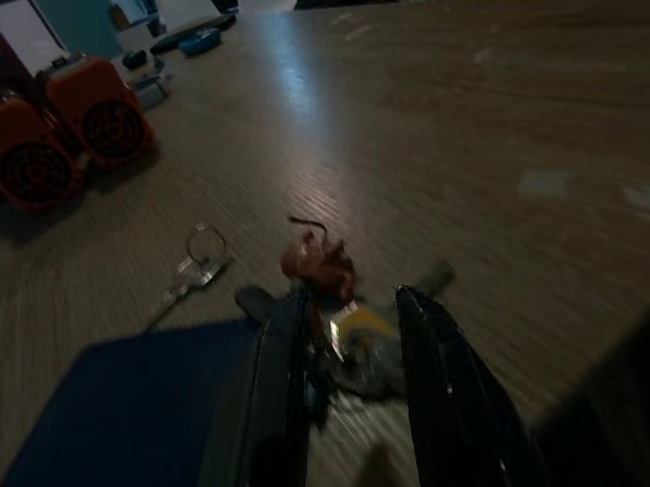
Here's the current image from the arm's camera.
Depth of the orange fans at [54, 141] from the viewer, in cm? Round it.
approx. 38cm
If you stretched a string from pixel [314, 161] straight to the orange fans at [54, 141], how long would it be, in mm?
approx. 256mm
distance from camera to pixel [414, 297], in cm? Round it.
approx. 10cm
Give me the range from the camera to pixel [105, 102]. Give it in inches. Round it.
approx. 15in
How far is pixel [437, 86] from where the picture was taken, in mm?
approx. 317mm
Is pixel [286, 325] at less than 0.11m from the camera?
yes
